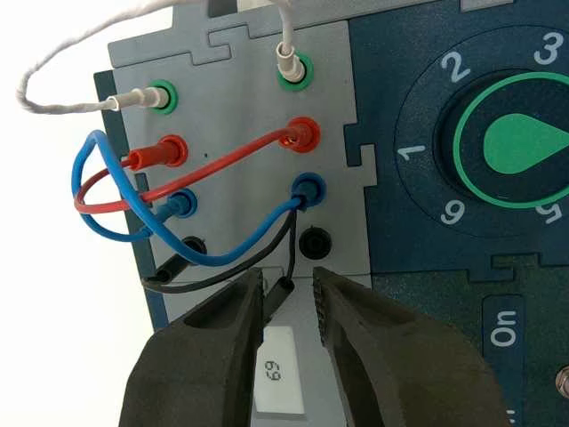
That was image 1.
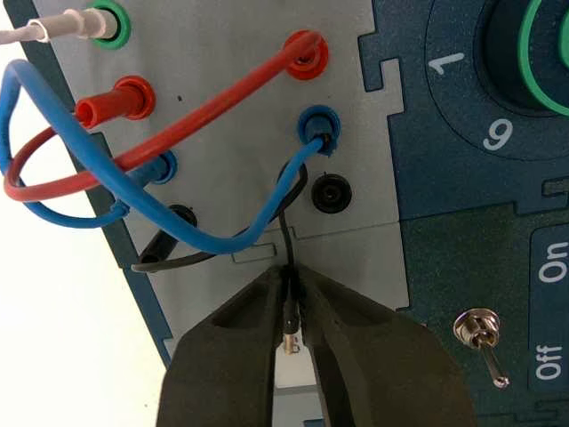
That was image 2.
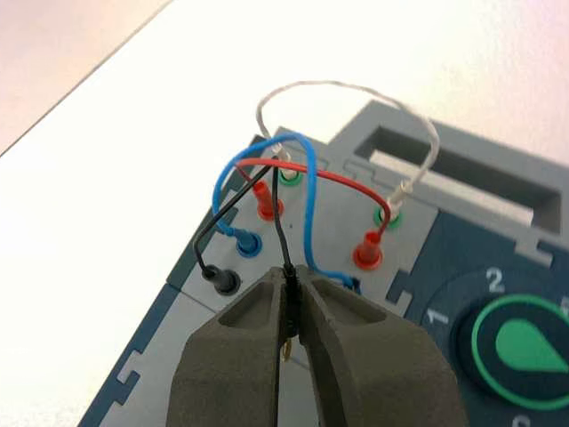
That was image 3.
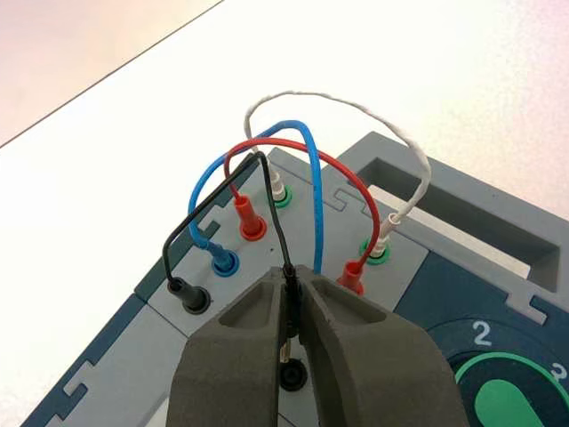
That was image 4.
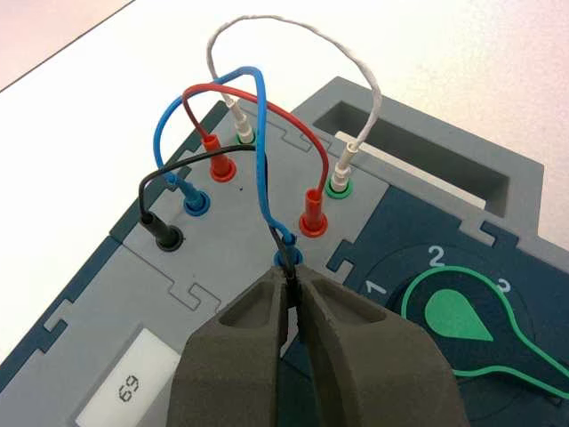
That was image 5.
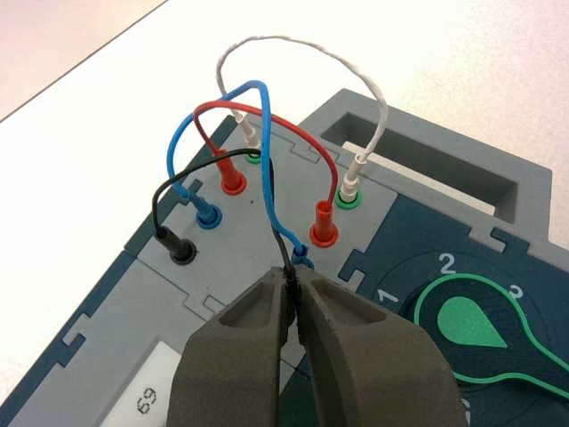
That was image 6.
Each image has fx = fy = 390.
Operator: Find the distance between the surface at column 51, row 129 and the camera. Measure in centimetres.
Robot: Around 35.3 centimetres
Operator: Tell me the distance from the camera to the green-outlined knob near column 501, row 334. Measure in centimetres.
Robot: Around 14.8 centimetres
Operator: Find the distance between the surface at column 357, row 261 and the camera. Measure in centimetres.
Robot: Around 18.6 centimetres
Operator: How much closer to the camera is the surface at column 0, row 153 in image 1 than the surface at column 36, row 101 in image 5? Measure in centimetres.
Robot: 6.7 centimetres
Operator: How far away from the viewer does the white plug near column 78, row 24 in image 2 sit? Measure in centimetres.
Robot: Around 9.5 centimetres
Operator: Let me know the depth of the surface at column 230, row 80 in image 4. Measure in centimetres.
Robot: Around 36.6 centimetres
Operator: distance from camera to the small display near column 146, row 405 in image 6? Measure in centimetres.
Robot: Around 16.9 centimetres
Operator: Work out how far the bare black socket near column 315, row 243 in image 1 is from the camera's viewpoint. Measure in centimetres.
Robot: Around 16.1 centimetres
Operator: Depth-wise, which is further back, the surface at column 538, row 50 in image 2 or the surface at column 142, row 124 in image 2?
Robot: The surface at column 142, row 124 in image 2
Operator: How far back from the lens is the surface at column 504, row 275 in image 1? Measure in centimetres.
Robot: Around 15.2 centimetres
